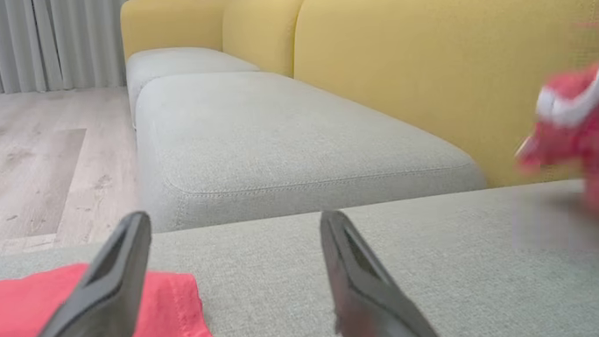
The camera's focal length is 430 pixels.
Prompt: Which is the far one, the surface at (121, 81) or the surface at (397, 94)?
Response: That would be the surface at (121, 81).

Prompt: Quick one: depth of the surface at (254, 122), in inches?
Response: 32.7 in.

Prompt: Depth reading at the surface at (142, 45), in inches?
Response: Somewhere near 104.4 in.

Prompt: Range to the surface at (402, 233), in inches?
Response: Estimated at 16.2 in.

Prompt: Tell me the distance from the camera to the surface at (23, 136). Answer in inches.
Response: About 75.7 in.

